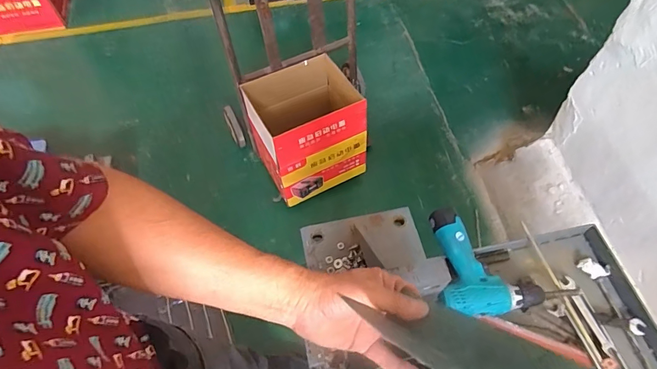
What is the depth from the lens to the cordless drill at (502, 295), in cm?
73.0
